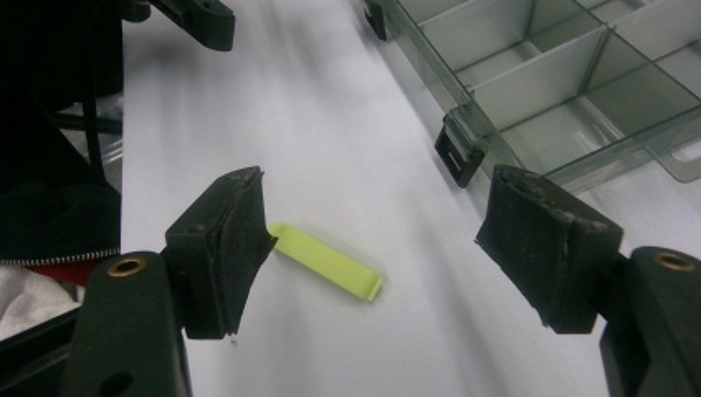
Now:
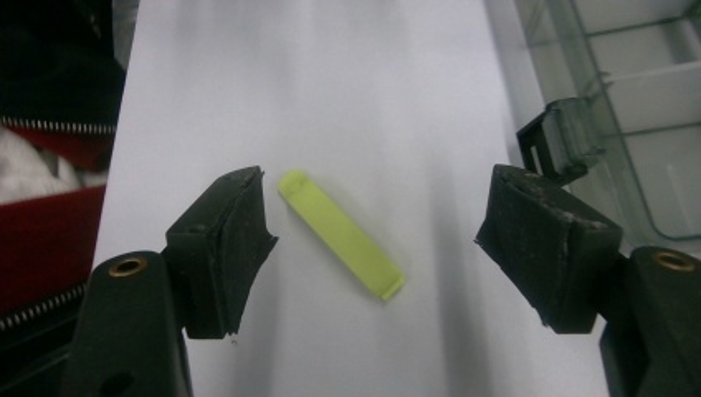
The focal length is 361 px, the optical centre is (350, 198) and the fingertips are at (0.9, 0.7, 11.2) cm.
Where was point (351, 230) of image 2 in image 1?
[329, 254]
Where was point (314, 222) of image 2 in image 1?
[299, 256]
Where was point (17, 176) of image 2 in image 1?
[43, 307]
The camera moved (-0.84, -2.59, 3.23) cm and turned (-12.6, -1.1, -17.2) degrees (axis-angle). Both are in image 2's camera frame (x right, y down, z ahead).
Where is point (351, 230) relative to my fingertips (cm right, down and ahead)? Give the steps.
Match in image 1: (329, 254)
Lens distortion: small
Without the rotation = (329, 254) rotated by (12.6, 1.1, 17.2) degrees = (332, 168)
Shift in y = 168 - 230 = -62 px
Pixels from centre = 168 - 198 = -30 px
Depth = (focal length × move down - pixels from centre × move ahead) / shift = (361 × (-2.59) - (-30) × 3.23) / (-62) = (-934.99 - (-96.9)) / (-62) = -838.09 / (-62) = 13.5 cm
Right of the camera = (x - centre x) × depth / focal length = (351 - 350) × 13.5 / 361 = 0.0 cm
Down from the camera = (y - centre y) × depth / focal length = (230 - 198) × 13.5 / 361 = 1.2 cm
Offset = (right, down, depth) - fingertips = (0.0, 1.2, 13.5) - (0.9, 0.7, 11.2) = (-0.9, 0.5, 2.3) cm
Between the fingers? no
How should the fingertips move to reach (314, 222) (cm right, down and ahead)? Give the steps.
Match in image 1: (299, 256)
Lens distortion: small
Without the rotation = (299, 256) rotated by (12.6, 1.1, 17.2) degrees = (303, 161)
Shift in y = 161 - 222 = -61 px
Pixels from centre = 161 - 198 = -37 px
Depth = (focal length × move down - pixels from centre × move ahead) / shift = (361 × (-2.59) - (-37) × 3.23) / (-61) = (-934.99 - (-119.51)) / (-61) = -815.48 / (-61) = 13.4 cm
Right of the camera = (x - centre x) × depth / focal length = (314 - 350) × 13.4 / 361 = -1.3 cm
Down from the camera = (y - centre y) × depth / focal length = (222 - 198) × 13.4 / 361 = 0.9 cm
Offset = (right, down, depth) - fingertips = (-1.3, 0.9, 13.4) - (0.9, 0.7, 11.2) = (-2.2, 0.2, 2.2) cm
Between the fingers? no
